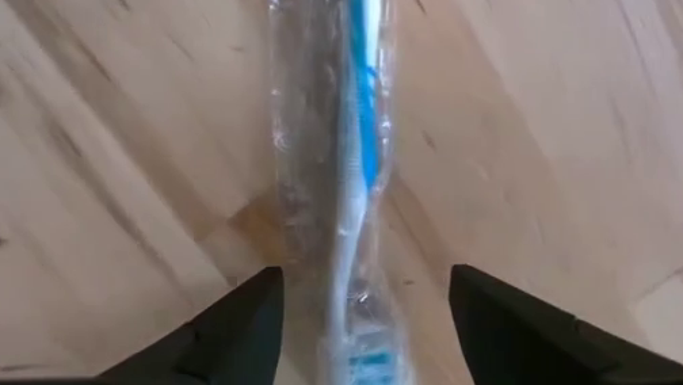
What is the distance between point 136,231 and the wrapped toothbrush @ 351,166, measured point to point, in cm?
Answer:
6 cm.
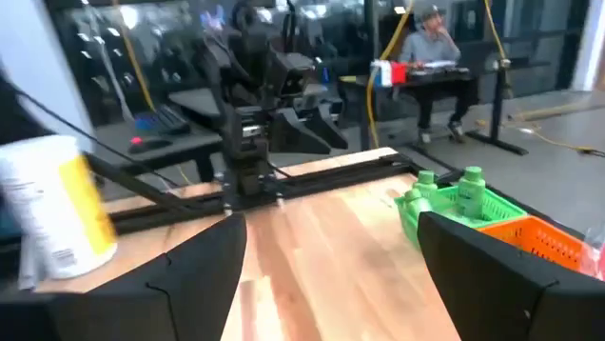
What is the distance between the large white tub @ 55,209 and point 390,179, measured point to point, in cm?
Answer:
62 cm.
